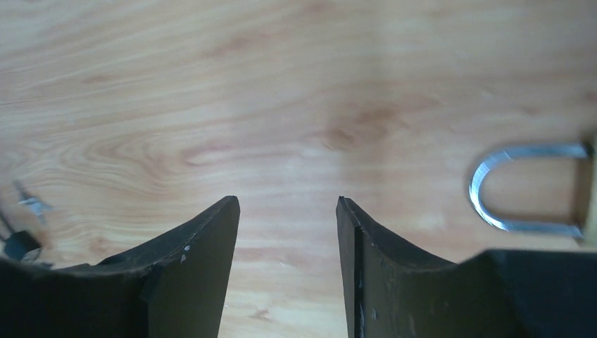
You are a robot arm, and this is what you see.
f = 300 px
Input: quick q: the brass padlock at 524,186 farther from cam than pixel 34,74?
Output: No
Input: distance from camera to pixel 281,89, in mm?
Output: It's 227 mm away.
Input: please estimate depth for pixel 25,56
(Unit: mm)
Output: Its depth is about 297 mm.
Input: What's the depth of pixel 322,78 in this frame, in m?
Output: It's roughly 0.216 m from the lens.
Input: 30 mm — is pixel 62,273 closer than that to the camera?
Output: No
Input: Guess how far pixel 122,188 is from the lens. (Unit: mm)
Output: Maybe 300 mm.
